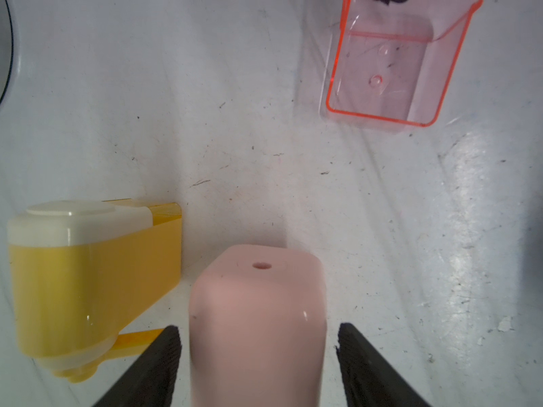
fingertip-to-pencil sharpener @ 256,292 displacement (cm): 0 to the right, 3 up, 1 back
